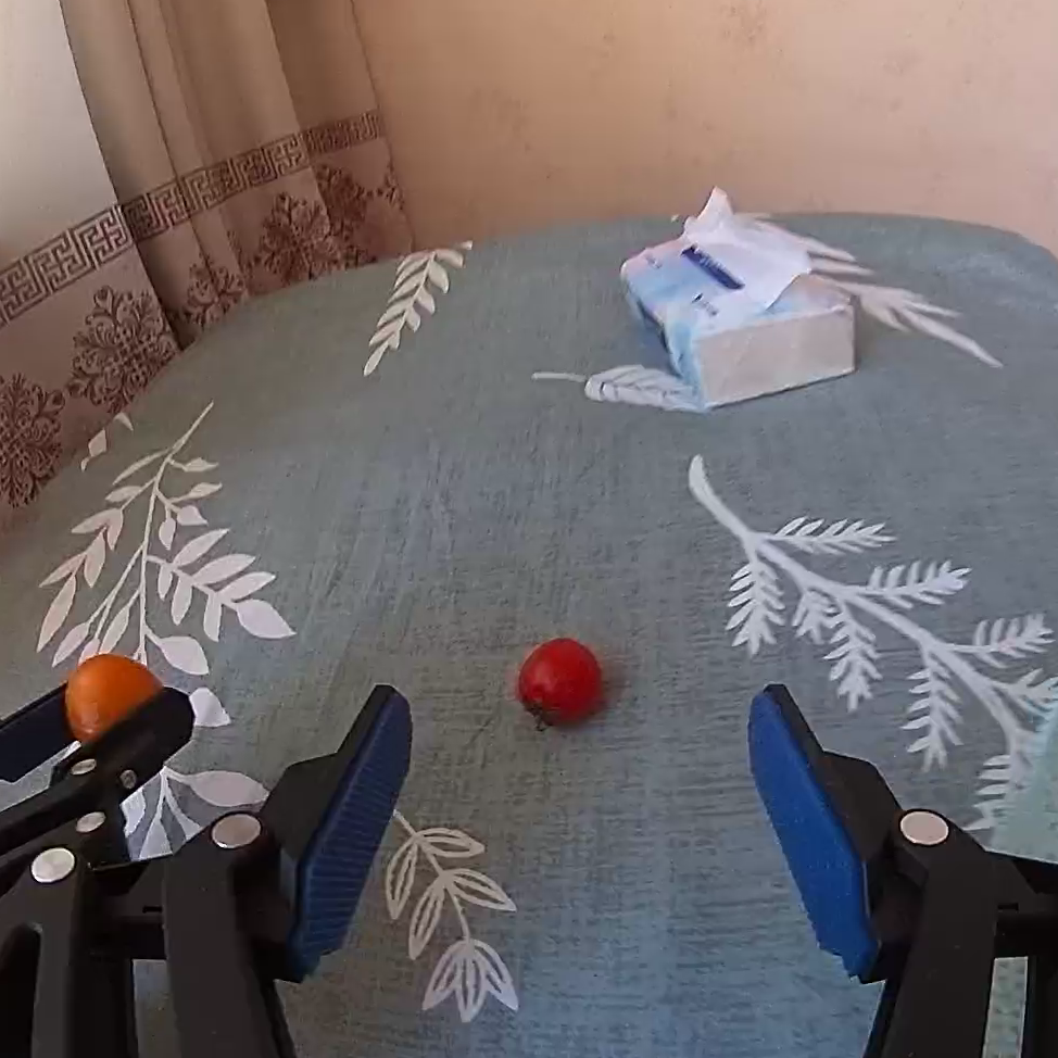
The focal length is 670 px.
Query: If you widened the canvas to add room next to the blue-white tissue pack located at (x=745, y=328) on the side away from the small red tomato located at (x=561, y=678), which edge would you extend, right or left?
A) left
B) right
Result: B
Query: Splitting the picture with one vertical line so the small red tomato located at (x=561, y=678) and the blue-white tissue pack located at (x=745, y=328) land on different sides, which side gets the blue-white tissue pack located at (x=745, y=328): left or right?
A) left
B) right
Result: B
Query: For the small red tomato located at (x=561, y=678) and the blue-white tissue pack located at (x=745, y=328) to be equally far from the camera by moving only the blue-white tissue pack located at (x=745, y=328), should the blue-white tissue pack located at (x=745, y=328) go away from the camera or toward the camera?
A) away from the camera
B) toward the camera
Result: B
